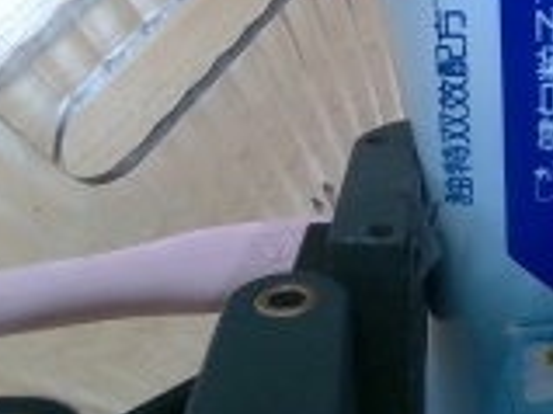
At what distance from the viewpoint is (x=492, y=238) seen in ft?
0.272

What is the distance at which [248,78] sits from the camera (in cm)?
22.1

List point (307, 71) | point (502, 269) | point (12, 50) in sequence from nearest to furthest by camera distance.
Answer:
point (502, 269) < point (307, 71) < point (12, 50)

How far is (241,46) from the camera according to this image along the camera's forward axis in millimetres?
226

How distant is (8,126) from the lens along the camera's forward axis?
23.3 cm

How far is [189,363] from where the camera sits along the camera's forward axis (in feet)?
0.617

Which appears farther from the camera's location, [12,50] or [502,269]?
[12,50]

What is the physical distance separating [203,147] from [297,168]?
1.07 inches

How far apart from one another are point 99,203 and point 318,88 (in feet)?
0.213

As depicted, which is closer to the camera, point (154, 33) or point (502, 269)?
point (502, 269)

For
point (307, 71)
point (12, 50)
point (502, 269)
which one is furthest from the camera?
point (12, 50)

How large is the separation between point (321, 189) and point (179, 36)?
6.9 cm

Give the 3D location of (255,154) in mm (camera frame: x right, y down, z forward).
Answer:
(-4, -14, 209)

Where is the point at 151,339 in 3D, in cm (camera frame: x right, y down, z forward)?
(-2.8, 3.2, 19.3)

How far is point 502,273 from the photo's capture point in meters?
0.083

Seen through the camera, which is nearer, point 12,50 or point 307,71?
point 307,71

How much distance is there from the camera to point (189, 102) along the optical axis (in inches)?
8.74

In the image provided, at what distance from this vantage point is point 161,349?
19.1 cm

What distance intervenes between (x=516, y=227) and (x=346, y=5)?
0.156 meters

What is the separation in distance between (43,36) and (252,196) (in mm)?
88

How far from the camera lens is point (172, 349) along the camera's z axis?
191 millimetres

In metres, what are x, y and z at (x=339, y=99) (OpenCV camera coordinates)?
(0.018, -0.030, 0.210)

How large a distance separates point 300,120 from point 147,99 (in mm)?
45
